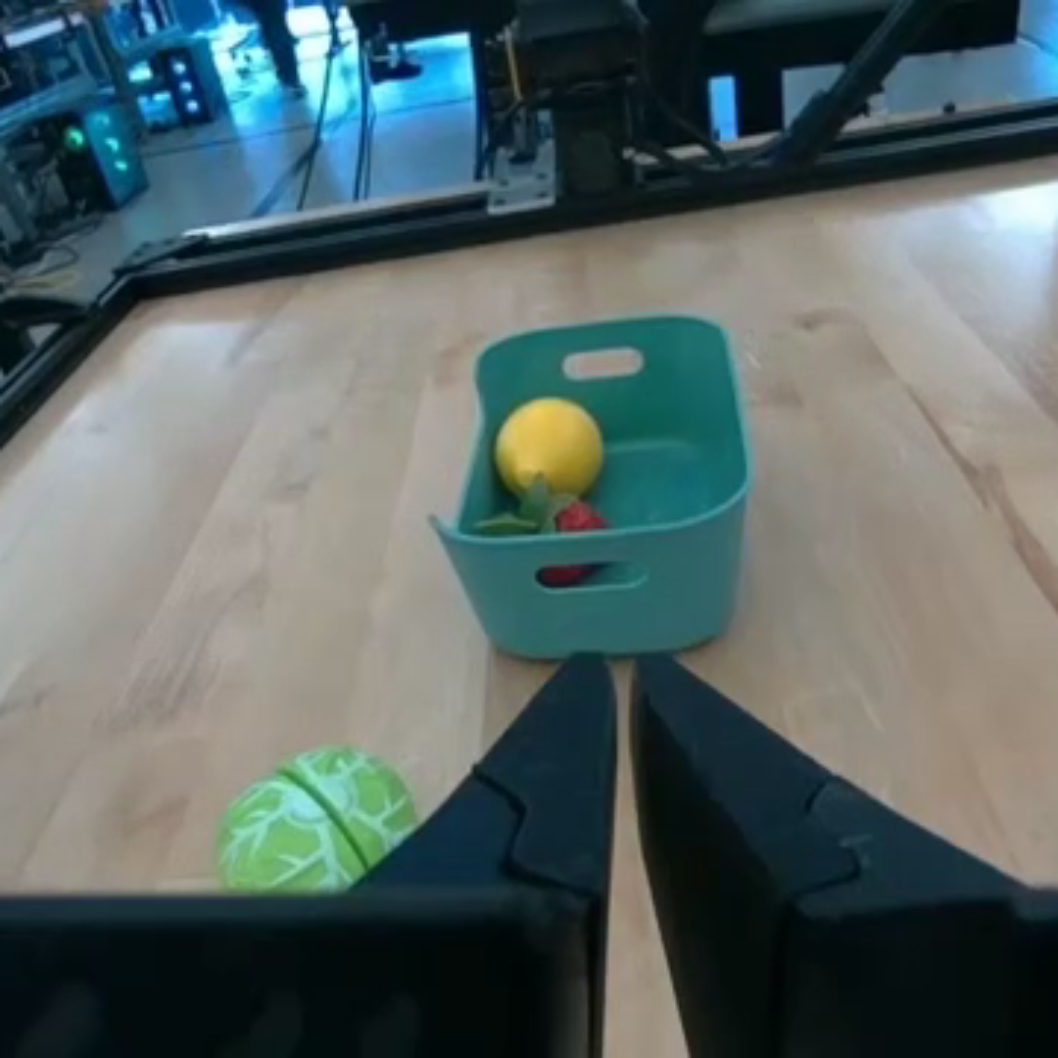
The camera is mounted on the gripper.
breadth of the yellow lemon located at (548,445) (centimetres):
4.3
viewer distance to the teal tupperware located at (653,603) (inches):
11.7
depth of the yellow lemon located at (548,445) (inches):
14.8
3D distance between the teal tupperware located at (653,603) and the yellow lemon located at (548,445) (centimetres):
10.2
